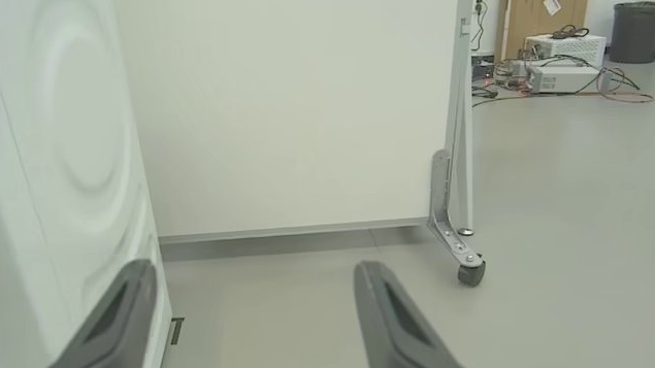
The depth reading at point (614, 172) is 1588 millimetres.
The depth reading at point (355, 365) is 819 millimetres.
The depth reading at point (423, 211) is 1160 millimetres.
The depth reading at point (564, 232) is 1257 millimetres.
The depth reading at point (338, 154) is 1075 millimetres.
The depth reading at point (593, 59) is 2829 millimetres.
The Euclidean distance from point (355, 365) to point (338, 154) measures 441 millimetres.
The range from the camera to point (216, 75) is 975 millimetres.
